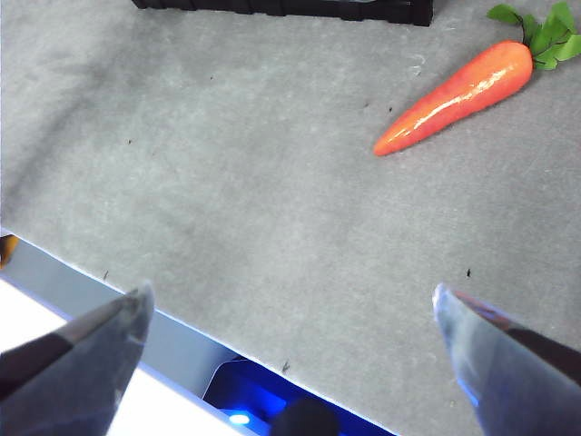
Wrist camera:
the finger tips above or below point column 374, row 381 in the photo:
above
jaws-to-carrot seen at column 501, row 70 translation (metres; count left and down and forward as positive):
-0.161, -0.063, +0.229
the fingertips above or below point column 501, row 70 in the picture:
below
